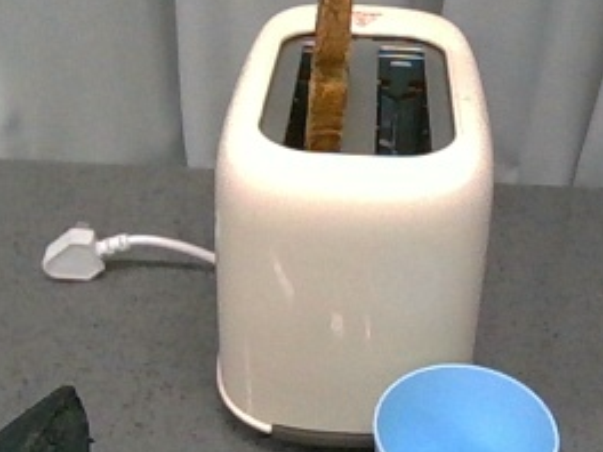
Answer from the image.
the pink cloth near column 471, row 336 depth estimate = not in this picture
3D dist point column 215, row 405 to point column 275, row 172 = 164 mm
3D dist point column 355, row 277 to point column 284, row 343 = 51 mm
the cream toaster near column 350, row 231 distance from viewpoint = 391 mm
